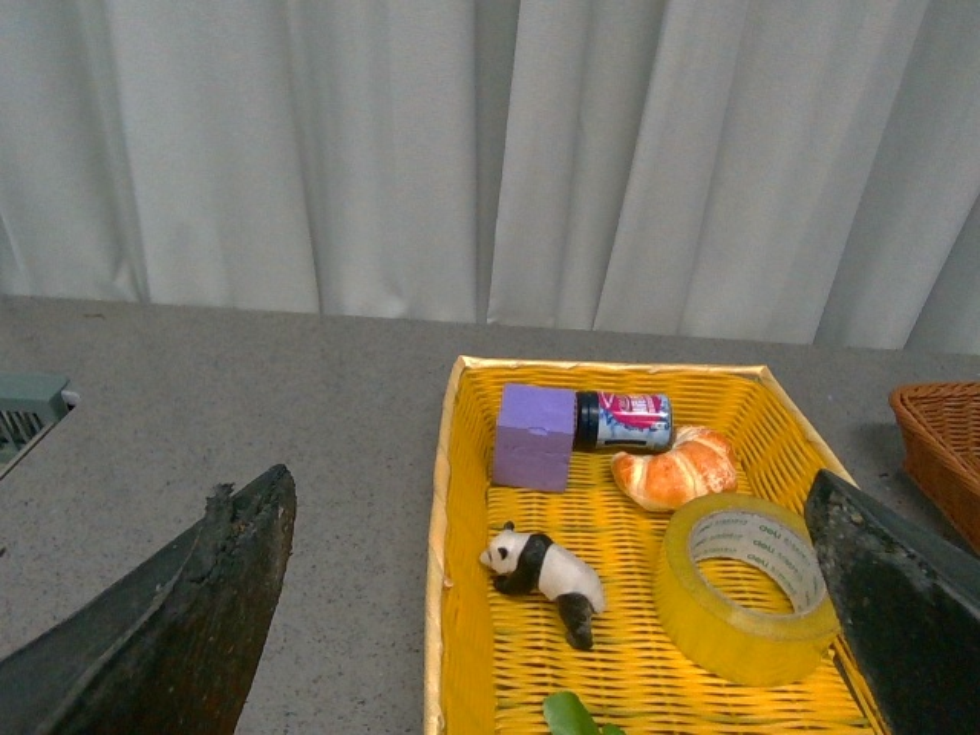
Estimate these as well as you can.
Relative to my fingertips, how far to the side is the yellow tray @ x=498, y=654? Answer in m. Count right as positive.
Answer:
-0.004
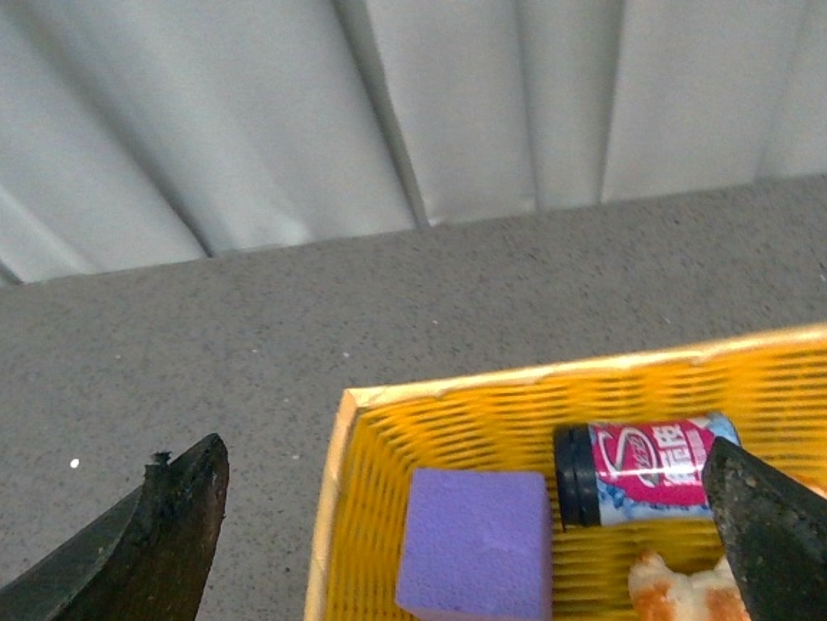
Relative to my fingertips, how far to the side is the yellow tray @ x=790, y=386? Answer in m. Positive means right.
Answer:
+0.165
